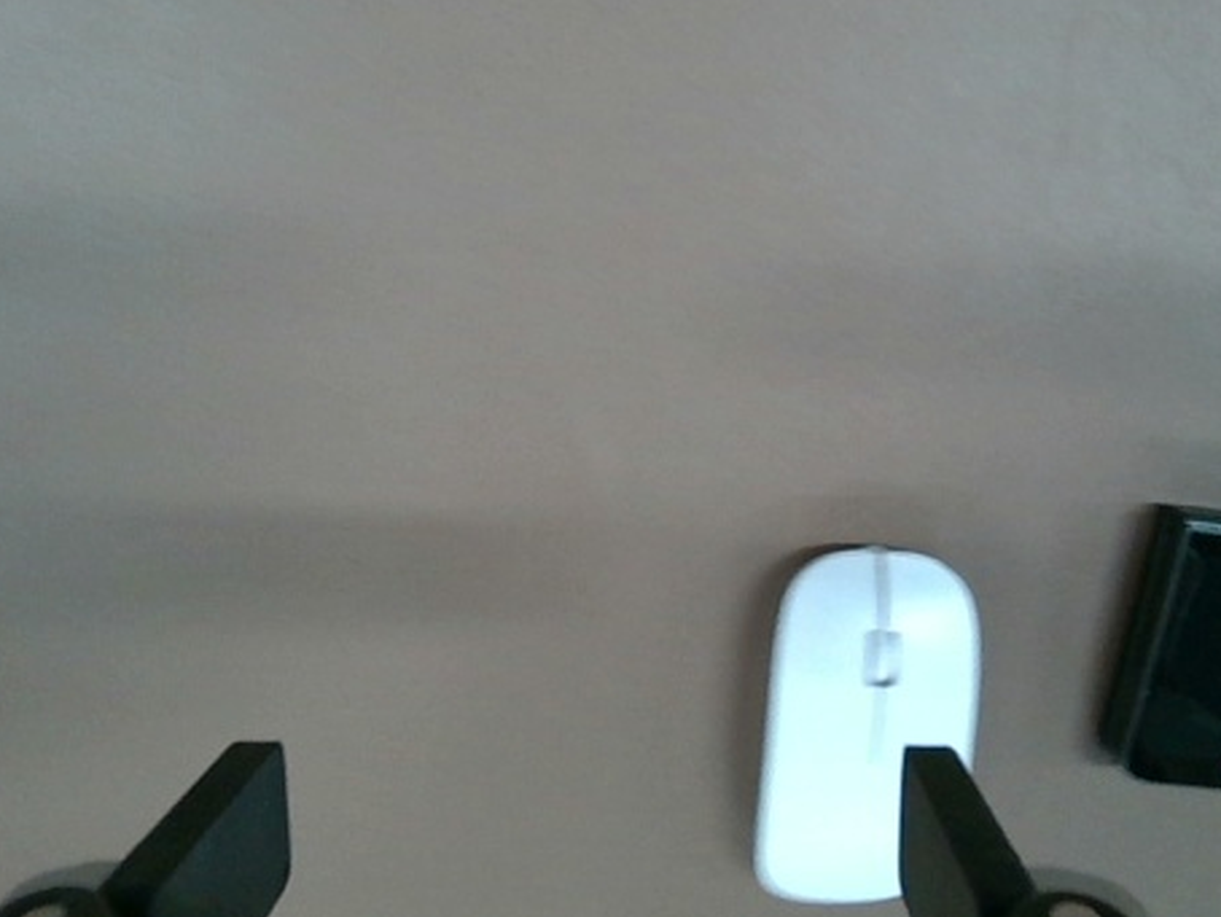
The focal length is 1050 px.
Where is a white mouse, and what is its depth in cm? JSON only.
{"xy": [875, 660], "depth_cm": 28.6}
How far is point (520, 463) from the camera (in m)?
0.288
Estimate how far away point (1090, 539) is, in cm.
30.6
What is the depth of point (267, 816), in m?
0.144
